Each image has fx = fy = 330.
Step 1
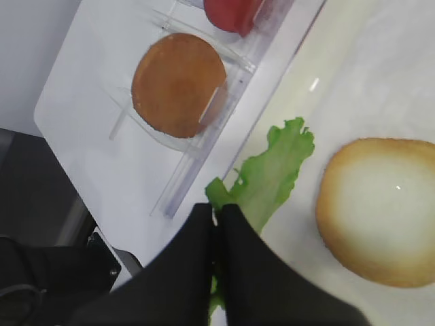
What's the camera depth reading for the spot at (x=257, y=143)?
~29.0 centimeters
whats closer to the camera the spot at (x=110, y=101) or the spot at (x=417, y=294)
the spot at (x=417, y=294)
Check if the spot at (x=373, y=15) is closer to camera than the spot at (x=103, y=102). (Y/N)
Y
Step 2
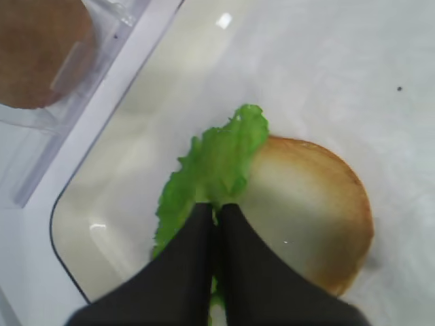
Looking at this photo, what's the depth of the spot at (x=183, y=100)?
~21.5 centimeters
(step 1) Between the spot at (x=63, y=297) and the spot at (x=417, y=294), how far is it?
~36.4 centimeters
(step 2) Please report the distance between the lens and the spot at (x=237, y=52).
~20.1 centimeters
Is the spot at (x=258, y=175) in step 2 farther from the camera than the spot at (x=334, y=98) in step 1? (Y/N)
N
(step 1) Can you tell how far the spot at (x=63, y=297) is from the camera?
~39.0 centimeters
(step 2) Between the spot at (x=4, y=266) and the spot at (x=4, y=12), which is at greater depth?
the spot at (x=4, y=266)
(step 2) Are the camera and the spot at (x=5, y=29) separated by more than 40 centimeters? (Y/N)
N
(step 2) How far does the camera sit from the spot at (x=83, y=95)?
~26.1 centimeters
